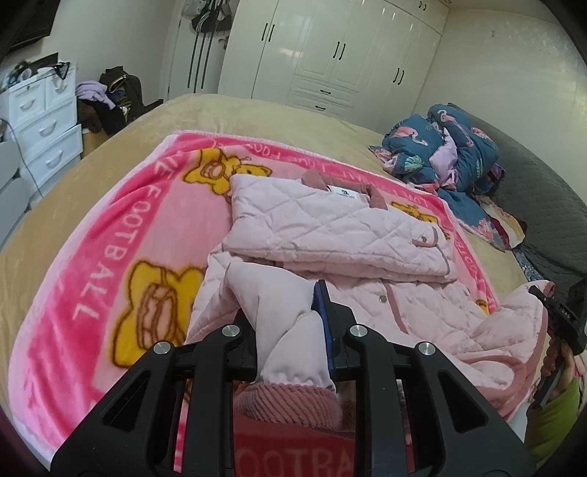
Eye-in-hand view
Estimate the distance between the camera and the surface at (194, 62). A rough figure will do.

The surface at (194, 62) sits about 2.2 meters away.

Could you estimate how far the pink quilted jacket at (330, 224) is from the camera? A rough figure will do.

It's 0.4 meters away.

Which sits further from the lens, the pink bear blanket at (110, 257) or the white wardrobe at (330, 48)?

The more distant is the white wardrobe.

